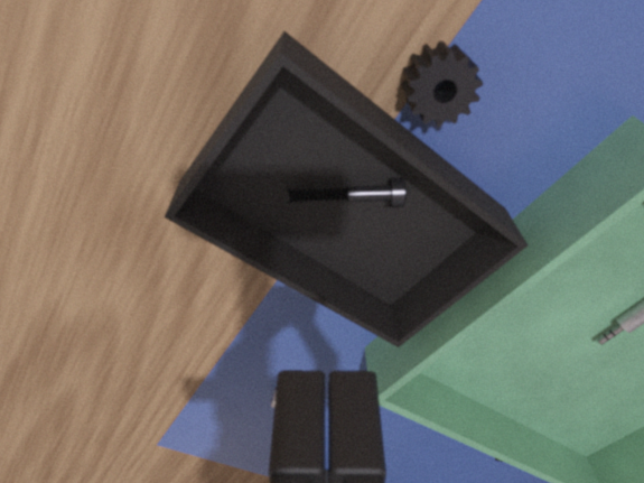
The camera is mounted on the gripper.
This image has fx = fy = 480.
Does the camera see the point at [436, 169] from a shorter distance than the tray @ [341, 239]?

yes

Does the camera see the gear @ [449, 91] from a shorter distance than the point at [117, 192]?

yes

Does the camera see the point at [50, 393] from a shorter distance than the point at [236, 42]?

no

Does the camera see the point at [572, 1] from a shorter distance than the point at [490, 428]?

yes

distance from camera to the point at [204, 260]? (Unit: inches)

8.4 inches

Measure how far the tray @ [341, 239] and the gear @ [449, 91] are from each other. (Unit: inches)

2.9 inches

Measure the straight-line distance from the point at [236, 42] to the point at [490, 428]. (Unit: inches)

9.0 inches

